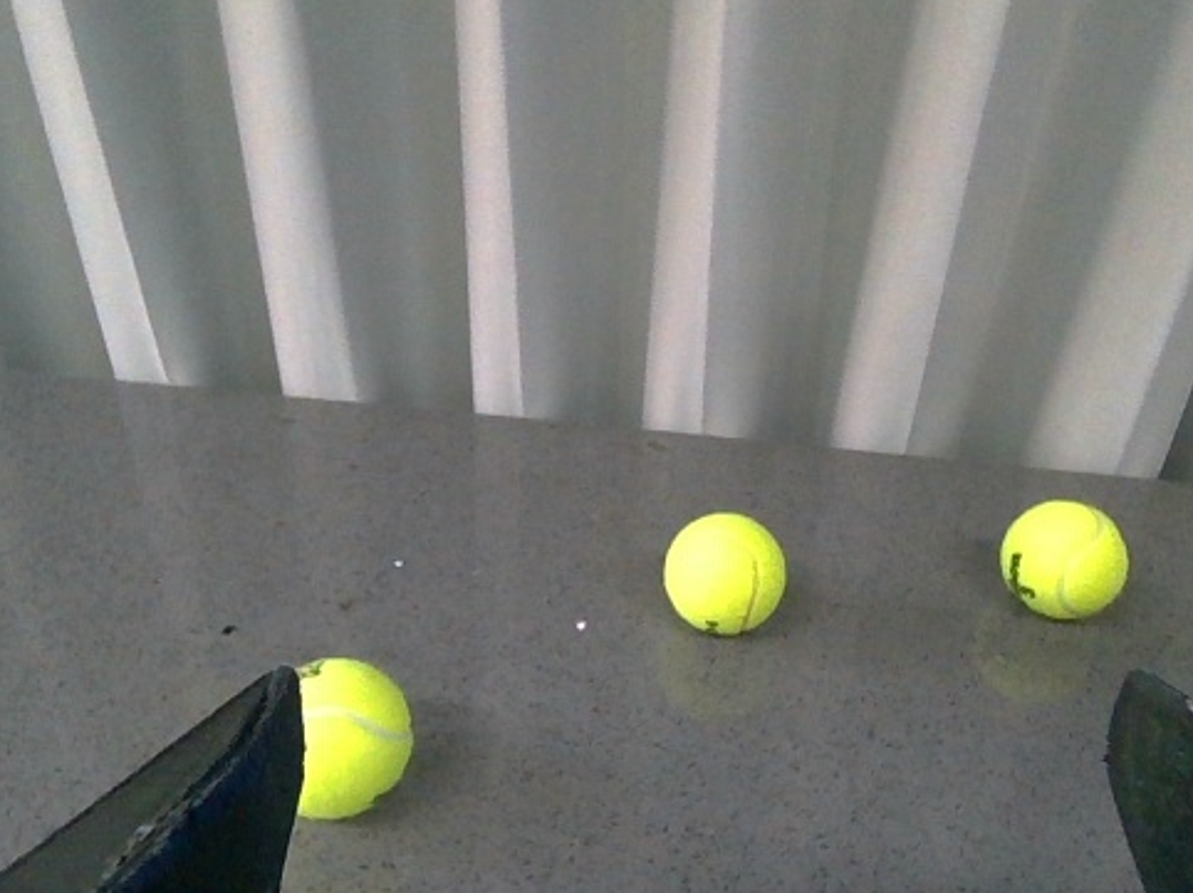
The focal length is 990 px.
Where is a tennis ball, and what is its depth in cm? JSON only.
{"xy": [1063, 552], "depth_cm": 55.4}
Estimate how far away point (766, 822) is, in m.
0.440
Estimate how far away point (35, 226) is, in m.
0.767
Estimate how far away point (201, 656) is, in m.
0.515
